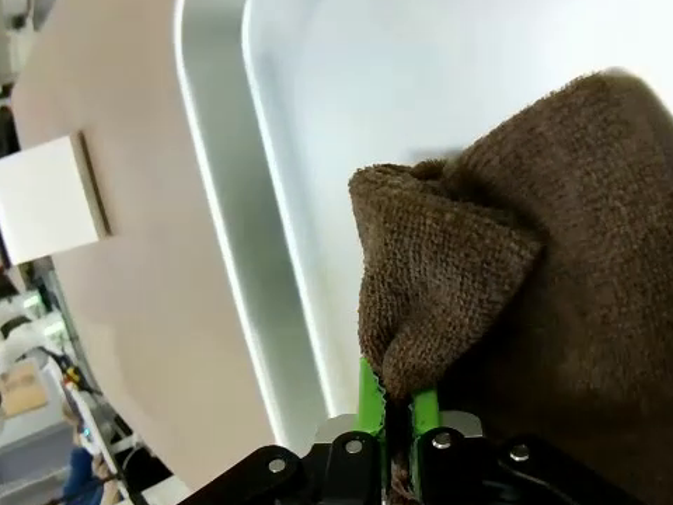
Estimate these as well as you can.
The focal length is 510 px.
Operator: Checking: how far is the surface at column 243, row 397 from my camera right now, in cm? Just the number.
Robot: 32.2
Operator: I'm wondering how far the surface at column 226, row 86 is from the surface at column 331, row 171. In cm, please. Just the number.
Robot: 6.1
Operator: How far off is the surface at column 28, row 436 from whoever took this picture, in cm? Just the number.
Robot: 449.3
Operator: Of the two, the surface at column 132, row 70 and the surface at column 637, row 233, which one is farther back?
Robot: surface at column 132, row 70
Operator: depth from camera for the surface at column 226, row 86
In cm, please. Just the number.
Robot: 20.3
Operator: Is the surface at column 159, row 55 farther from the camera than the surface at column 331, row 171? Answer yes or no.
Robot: yes
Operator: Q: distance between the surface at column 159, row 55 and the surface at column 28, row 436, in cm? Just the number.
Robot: 565.8
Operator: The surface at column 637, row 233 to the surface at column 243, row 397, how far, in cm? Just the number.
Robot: 27.4
